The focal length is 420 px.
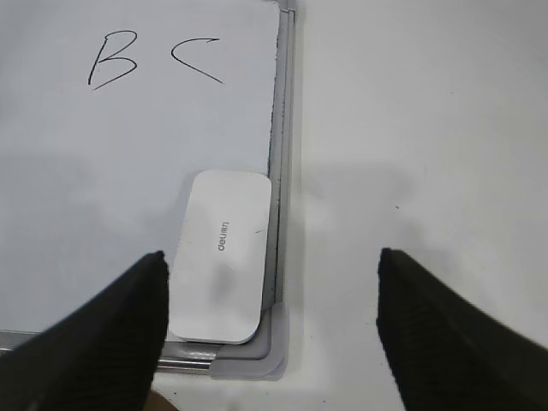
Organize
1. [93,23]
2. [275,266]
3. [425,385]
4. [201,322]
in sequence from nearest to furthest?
[425,385] → [201,322] → [275,266] → [93,23]

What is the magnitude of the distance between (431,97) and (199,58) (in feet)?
0.816

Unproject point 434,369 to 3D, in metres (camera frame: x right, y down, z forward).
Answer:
(0.031, 0.036, 0.084)

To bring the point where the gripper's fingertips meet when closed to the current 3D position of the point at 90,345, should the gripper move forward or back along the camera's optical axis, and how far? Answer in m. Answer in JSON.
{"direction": "back", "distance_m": 0.046}

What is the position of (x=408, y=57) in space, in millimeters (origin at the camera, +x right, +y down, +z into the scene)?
(149, -149, 477)

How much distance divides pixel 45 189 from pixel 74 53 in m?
0.176

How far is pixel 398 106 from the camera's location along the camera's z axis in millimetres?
433

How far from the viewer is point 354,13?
521mm

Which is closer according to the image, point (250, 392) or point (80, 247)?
point (250, 392)

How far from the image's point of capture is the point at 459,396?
73 mm

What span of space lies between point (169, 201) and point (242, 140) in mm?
89

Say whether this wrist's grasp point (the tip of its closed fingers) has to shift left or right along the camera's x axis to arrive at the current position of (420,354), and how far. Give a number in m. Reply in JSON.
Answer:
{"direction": "right", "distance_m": 0.032}

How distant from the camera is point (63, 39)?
18.16 inches

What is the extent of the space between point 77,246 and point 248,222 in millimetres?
135

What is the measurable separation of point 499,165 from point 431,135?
6.6cm

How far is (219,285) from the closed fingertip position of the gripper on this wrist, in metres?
0.162

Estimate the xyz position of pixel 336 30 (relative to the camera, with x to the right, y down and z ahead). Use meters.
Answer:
(0.072, -0.189, 0.501)

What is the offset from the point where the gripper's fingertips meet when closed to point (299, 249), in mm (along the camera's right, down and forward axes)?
(20, 23, 216)

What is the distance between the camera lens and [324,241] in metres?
0.343

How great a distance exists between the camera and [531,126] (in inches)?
16.68

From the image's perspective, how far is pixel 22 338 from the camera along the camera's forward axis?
28.1 cm

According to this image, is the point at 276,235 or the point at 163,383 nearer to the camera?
the point at 163,383

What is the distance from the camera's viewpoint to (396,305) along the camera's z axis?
10.4cm

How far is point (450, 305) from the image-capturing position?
87 millimetres

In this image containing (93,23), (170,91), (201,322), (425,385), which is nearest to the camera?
(425,385)

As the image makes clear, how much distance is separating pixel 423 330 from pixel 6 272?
316 millimetres

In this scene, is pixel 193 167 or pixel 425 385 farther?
pixel 193 167
